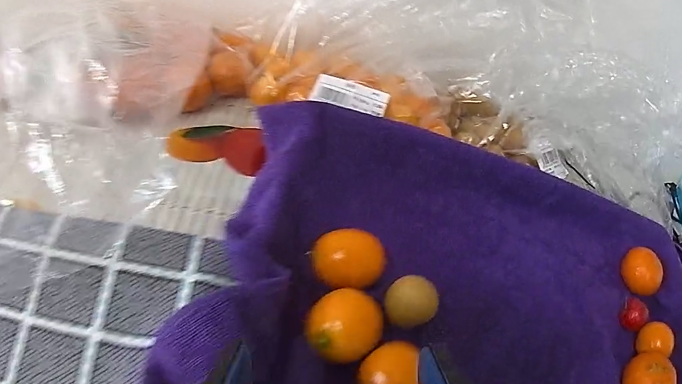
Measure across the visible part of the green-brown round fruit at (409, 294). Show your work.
True size: about 2.5 cm
Edge pixels: (406, 275), (416, 326)
Size in the image = sqrt((416 - 406)^2 + (326 - 275)^2) = 52 px
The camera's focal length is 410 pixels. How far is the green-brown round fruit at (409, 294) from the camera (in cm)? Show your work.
Depth = focal length * true size / size in the image = 410 * 2.5 / 52 = 19.7 cm
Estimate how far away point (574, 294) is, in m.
0.25
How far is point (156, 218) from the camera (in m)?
0.22
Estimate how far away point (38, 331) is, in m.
0.16
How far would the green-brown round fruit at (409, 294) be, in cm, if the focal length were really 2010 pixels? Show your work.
Depth = focal length * true size / size in the image = 2010 * 2.5 / 52 = 96.6 cm
